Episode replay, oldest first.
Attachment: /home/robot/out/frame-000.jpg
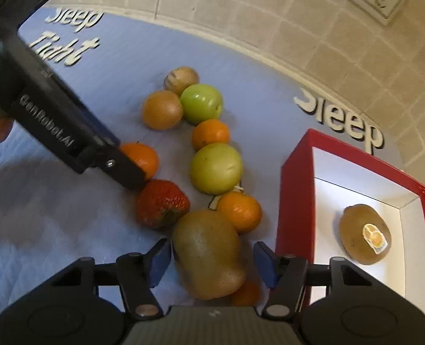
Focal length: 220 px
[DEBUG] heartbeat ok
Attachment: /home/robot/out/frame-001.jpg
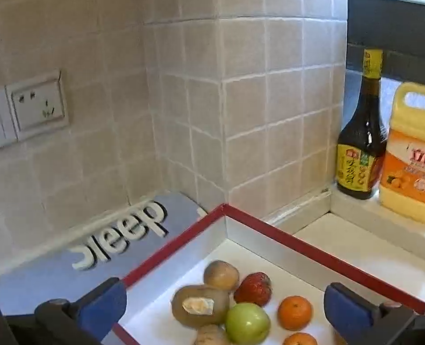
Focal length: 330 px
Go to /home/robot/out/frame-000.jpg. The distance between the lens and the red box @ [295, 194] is 7.8 inches.
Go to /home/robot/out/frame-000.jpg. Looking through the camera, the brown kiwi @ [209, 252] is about 4.9 inches away.
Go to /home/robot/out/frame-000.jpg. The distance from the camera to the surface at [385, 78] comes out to 11.3 inches.
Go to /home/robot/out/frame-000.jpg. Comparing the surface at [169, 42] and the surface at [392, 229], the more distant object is the surface at [169, 42].
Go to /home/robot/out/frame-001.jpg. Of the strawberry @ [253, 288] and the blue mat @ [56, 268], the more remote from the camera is the blue mat.
